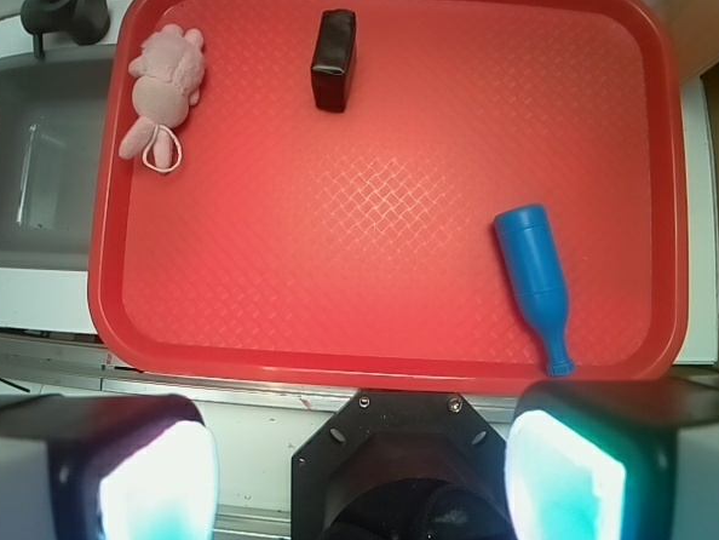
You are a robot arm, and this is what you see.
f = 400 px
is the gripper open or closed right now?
It's open.
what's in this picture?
A wrist-camera view of a red tray holding a pink plush toy, a small black block and a blue bottle-shaped object.
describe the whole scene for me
A red tray with a textured surface sits in front of the gripper, with a pink plush toy at the upper left, a black block near the top and a blue bottle-shaped object on the right. A grey basin is partly visible to the left of the tray. The gripper's two fingers show at the bottom corners, with bright light on their inner sides.
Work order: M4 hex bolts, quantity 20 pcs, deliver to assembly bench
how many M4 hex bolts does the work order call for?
The work order calls for 20 pcs.
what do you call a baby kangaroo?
A joey.
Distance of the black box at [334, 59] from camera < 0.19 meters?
nope
